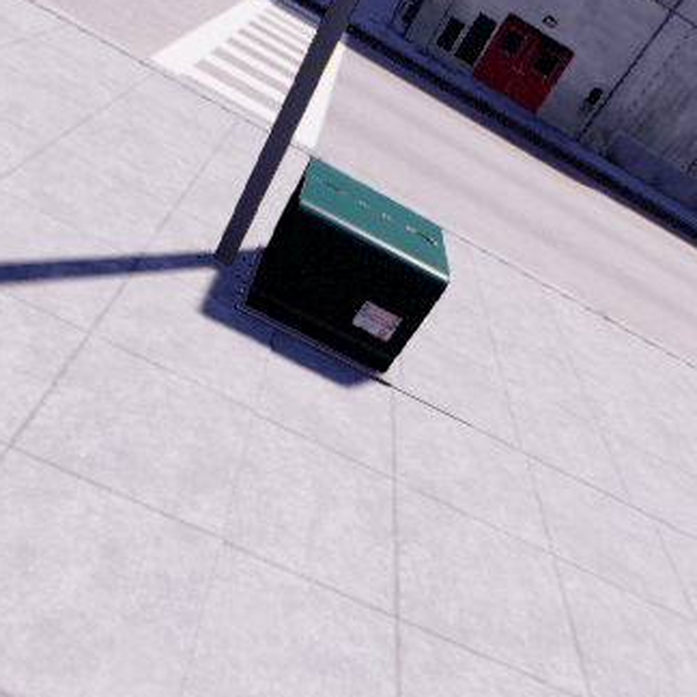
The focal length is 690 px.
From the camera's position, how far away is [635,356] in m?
10.6

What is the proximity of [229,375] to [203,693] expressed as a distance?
2470 mm

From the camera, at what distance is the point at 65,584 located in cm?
295

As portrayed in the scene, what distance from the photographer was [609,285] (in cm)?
1455

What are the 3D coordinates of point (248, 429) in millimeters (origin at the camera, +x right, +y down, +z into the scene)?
(-692, 565, 4572)

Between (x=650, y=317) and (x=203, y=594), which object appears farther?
(x=650, y=317)

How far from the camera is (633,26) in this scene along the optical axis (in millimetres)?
28259

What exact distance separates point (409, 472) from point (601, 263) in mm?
11841

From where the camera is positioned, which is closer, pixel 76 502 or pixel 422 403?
pixel 76 502

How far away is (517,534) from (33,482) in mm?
3588

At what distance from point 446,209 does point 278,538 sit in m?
9.72

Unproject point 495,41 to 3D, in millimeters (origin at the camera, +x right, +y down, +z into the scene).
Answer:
(5290, -11264, 28606)

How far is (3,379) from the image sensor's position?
3.75m

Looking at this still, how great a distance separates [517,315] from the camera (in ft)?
30.6

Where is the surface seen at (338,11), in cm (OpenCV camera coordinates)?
(-12, -236, 533)

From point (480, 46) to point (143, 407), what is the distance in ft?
90.0

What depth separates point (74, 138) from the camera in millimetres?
6725

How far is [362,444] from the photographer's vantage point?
5.18 metres

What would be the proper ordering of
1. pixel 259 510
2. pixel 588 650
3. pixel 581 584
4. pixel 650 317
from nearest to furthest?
pixel 259 510
pixel 588 650
pixel 581 584
pixel 650 317

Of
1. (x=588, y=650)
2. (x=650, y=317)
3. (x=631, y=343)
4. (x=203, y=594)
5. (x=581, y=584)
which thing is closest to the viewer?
(x=203, y=594)

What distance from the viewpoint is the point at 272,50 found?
52.1 feet

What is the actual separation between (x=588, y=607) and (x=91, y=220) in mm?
4900

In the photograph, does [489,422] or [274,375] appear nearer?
[274,375]
